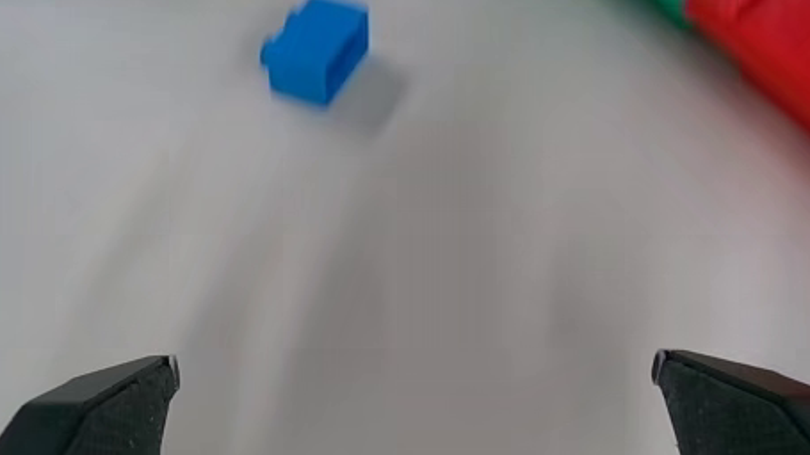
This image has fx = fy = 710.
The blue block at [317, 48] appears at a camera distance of 20 centimetres.
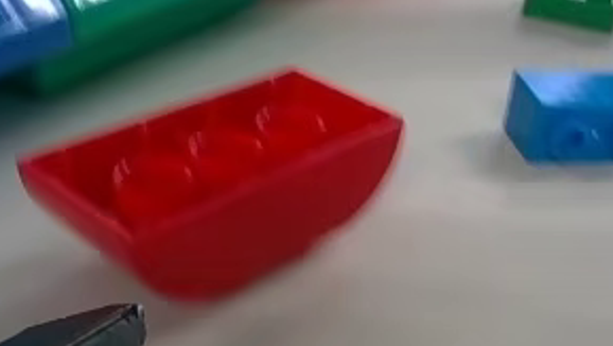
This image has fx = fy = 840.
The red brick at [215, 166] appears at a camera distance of 15 centimetres.
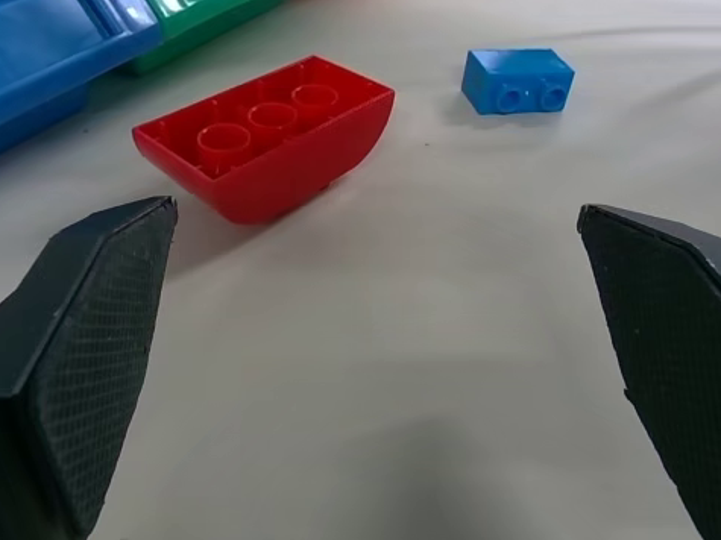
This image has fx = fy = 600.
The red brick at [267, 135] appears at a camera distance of 15 centimetres.
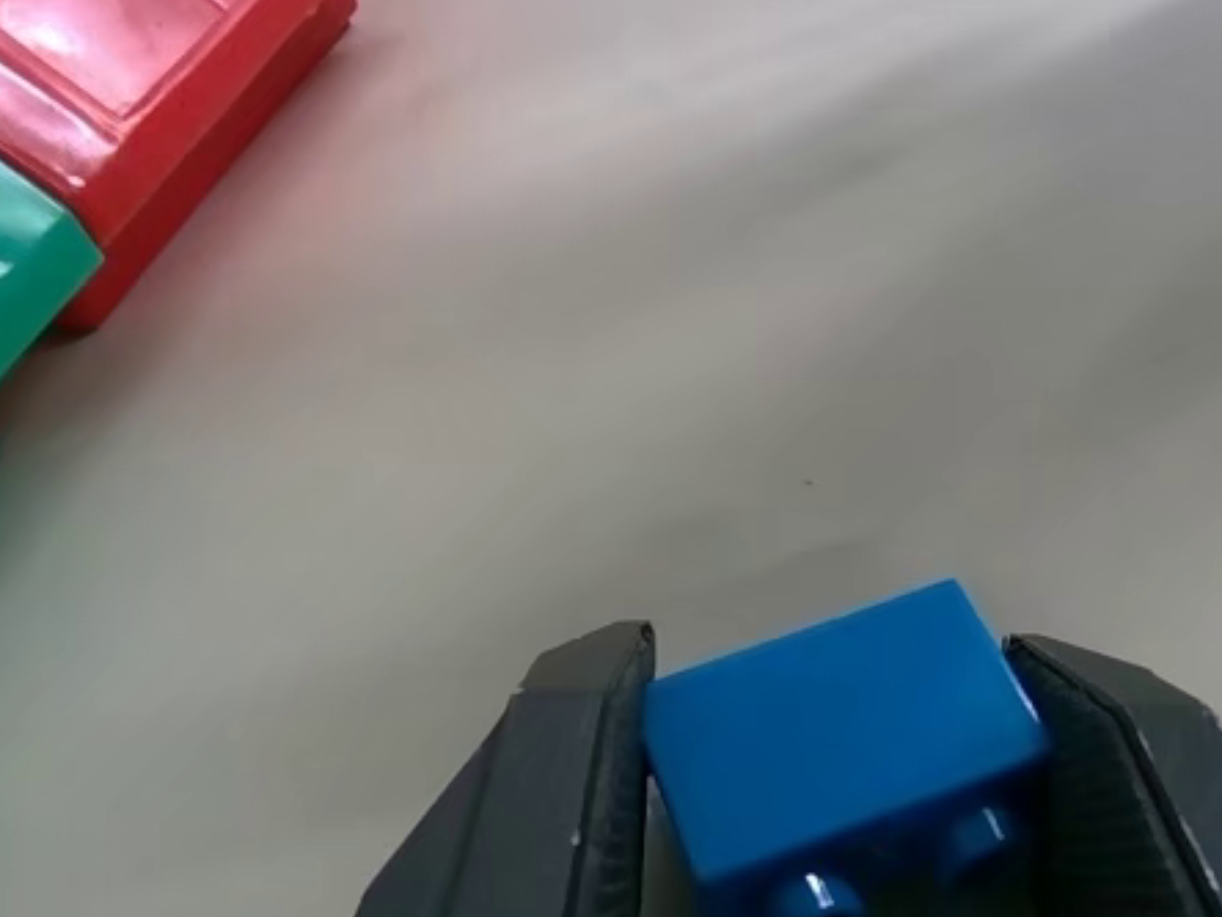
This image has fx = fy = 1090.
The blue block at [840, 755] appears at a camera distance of 9 centimetres.
